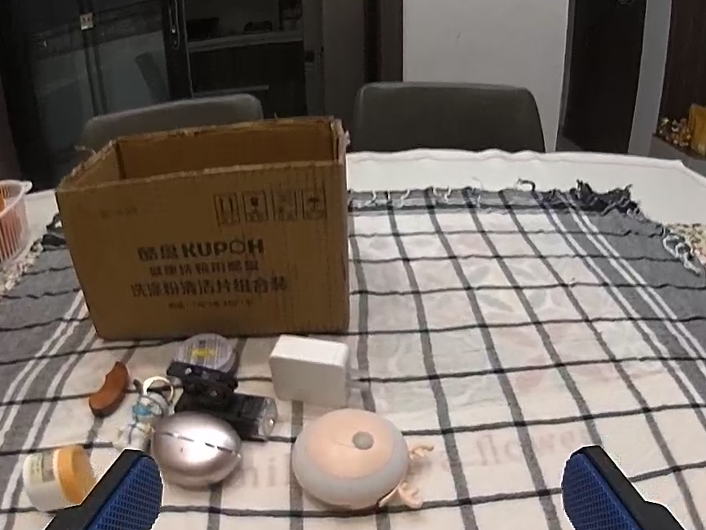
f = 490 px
Of the white adapter at pixel [307, 367] and the silver egg-shaped case at pixel [197, 448], the one in front from the camera's view is the silver egg-shaped case.
The white adapter at pixel [307, 367] is approximately 5.8cm in width.
In the comparison between the white-and-yellow jar at pixel [58, 478] and the open cardboard box at pixel [212, 249], the closer to the camera is the white-and-yellow jar.
Relative to the camera, the black gadget at pixel [224, 391] sits at a depth of 31.6cm.
Going straight from the black gadget at pixel [224, 391] to the open cardboard box at pixel [212, 249] covers 11.1cm.
